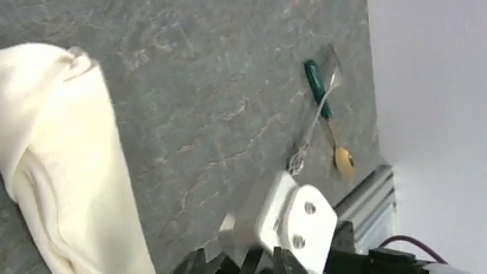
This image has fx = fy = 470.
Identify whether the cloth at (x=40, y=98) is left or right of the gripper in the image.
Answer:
Left.
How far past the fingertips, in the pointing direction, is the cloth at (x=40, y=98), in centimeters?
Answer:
13.0cm.
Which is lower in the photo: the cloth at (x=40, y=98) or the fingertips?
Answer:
The fingertips.
